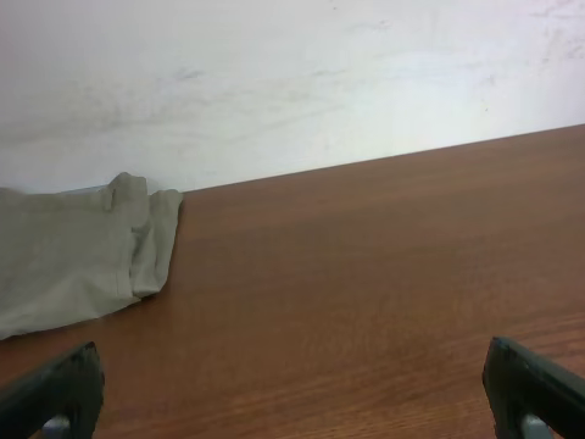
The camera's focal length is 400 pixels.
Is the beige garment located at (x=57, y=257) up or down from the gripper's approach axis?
The gripper should go down.
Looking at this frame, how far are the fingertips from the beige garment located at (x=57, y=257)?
Looks like 16.7 in.
